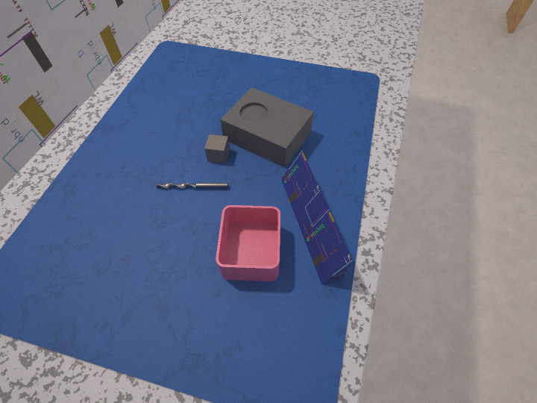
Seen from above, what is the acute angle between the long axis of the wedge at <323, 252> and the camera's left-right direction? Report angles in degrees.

74

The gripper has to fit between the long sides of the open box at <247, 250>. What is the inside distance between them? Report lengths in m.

0.06

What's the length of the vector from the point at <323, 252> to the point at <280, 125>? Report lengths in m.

0.19

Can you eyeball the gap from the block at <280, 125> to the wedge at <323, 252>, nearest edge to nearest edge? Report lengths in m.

0.02

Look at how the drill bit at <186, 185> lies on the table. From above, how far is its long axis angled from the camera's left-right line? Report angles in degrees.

0

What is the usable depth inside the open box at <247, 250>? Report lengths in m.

0.04

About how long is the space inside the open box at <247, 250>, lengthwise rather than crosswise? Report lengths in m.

0.07

